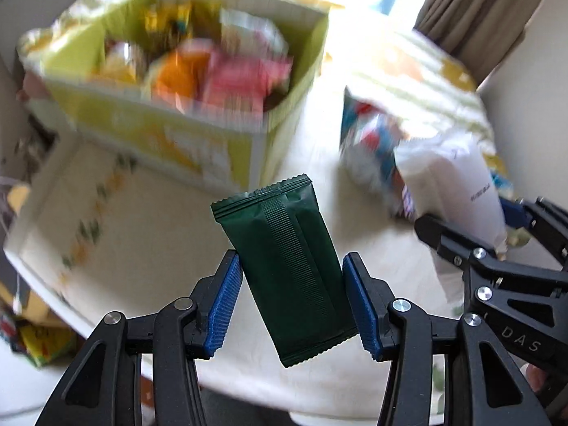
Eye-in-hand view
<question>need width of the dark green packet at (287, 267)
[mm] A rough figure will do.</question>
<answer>43</answer>
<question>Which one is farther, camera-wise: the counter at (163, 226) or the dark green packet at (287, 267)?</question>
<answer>counter</answer>
